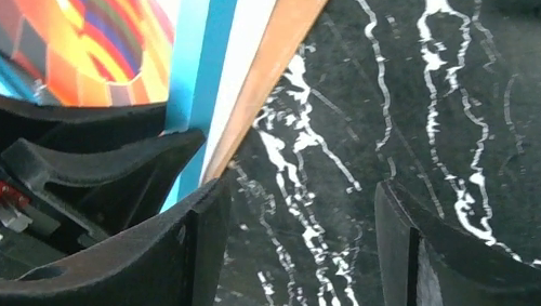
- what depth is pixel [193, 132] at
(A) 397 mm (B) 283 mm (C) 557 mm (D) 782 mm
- B
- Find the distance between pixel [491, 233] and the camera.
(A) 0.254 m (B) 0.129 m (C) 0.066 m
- A
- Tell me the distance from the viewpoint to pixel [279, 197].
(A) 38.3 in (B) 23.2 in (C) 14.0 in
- C
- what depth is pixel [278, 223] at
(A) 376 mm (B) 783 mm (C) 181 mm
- A
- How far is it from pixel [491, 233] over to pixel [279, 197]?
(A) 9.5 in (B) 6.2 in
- B
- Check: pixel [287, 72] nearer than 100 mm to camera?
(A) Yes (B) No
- B
